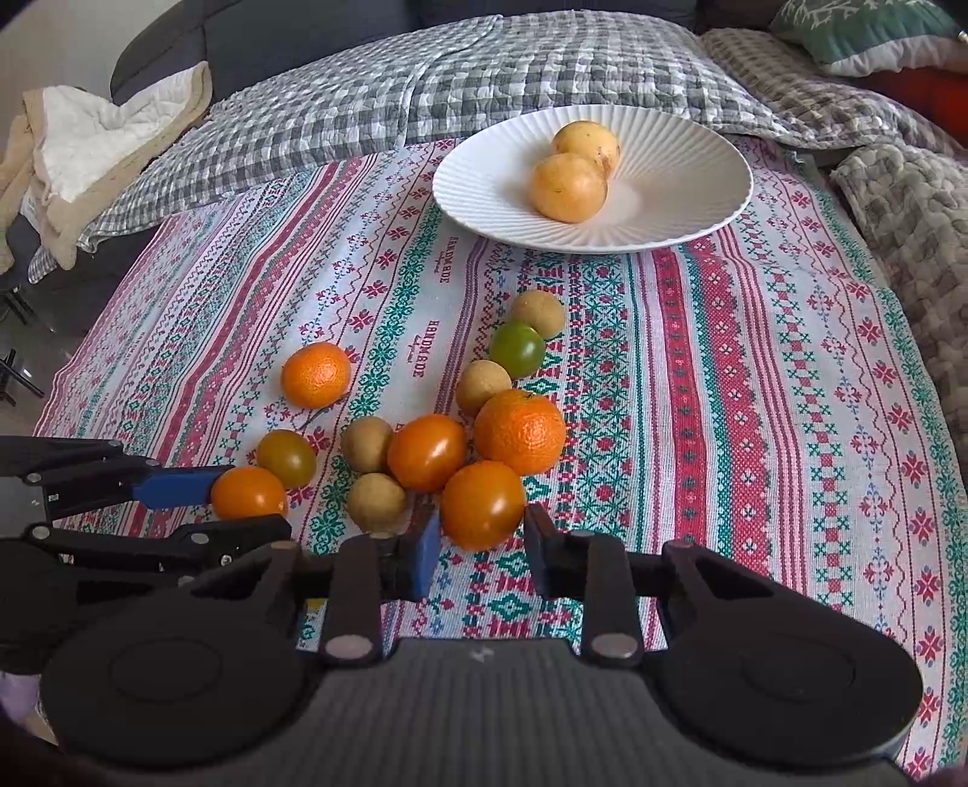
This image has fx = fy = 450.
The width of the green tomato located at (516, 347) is 1.1 in.
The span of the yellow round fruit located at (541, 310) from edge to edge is 1.1 in.
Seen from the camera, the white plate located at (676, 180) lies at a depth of 10.2 in.
